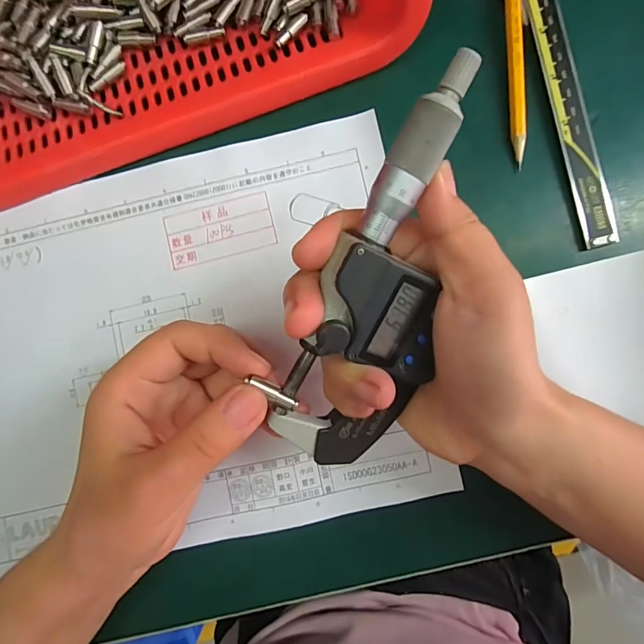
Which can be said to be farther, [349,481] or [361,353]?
[349,481]

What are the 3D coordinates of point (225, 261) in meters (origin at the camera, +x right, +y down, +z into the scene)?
(-0.054, -0.035, 0.242)

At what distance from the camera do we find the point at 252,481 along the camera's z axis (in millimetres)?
241

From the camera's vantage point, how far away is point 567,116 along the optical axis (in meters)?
0.216

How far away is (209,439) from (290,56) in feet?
0.647

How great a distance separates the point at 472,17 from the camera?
22.3 cm

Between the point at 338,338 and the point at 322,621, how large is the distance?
24.9cm

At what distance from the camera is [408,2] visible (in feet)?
0.646

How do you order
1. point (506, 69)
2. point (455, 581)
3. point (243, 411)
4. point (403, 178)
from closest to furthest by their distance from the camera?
point (403, 178) → point (243, 411) → point (506, 69) → point (455, 581)

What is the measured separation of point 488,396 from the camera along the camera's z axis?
0.484ft

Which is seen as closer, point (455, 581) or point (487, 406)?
point (487, 406)

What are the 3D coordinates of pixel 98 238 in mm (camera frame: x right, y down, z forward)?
(-128, -49, 248)

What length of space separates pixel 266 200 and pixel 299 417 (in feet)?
0.408

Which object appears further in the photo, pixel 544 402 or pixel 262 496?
pixel 262 496

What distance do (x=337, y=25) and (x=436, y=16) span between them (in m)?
0.059

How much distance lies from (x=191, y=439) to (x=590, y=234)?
8.49 inches

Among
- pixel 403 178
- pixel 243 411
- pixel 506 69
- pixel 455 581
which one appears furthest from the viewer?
pixel 455 581

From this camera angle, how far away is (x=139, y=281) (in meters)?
0.247

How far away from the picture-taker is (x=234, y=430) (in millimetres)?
164

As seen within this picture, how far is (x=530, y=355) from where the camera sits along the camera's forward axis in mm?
146

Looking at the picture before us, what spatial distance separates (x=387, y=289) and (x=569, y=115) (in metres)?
0.159

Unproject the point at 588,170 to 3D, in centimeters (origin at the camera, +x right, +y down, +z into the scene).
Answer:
(14.0, -8.0, 21.6)

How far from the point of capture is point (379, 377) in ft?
0.517
